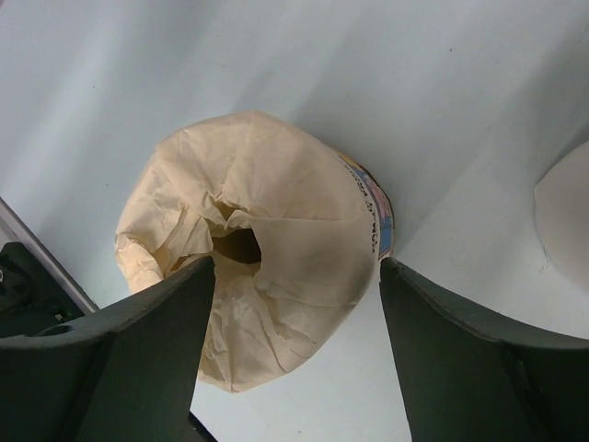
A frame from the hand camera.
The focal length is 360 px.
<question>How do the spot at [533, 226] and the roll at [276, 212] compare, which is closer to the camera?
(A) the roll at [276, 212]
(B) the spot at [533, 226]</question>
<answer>(A) the roll at [276, 212]</answer>
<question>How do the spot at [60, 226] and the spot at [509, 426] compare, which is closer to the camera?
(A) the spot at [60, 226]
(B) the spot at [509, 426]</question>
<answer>(B) the spot at [509, 426]</answer>
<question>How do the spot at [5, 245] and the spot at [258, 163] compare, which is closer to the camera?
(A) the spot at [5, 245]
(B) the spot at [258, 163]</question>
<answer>(B) the spot at [258, 163]</answer>
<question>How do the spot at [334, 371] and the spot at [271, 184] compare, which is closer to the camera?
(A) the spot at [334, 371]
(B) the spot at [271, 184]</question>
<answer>(B) the spot at [271, 184]</answer>
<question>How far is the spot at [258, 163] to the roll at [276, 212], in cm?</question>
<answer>2.2cm</answer>
